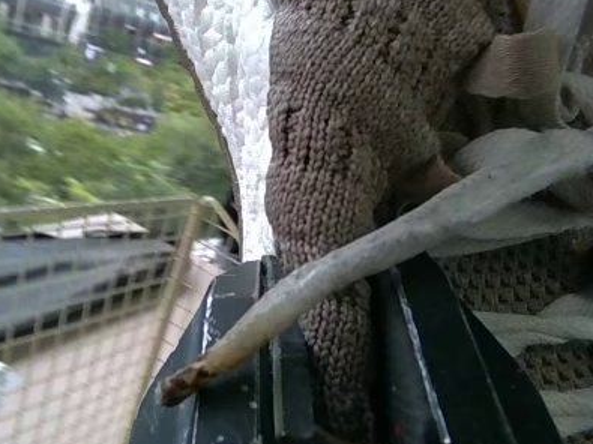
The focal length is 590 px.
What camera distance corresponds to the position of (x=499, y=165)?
80 mm

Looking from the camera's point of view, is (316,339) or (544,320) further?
(544,320)

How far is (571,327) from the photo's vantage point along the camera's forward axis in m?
0.100

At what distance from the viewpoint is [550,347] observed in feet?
0.330

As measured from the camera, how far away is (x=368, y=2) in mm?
80

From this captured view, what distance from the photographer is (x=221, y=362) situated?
6.2 centimetres

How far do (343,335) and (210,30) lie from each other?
82mm

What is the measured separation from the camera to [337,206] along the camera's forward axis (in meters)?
0.073

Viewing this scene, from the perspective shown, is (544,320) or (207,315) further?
(544,320)

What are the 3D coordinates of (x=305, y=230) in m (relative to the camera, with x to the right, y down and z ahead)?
(0.001, 0.001, 0.075)

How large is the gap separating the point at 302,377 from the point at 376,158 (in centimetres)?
2.9

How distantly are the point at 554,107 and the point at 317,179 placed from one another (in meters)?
0.037

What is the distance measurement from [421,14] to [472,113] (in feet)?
0.055

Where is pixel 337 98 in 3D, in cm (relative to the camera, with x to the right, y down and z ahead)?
(0.5, -1.6, 7.6)

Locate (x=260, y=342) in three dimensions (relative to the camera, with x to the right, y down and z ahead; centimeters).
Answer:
(-0.4, 1.3, 6.4)

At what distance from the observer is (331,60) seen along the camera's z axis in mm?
78

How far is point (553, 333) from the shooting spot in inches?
3.89

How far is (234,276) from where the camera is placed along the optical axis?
0.079m

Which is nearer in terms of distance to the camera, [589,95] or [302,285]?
[302,285]
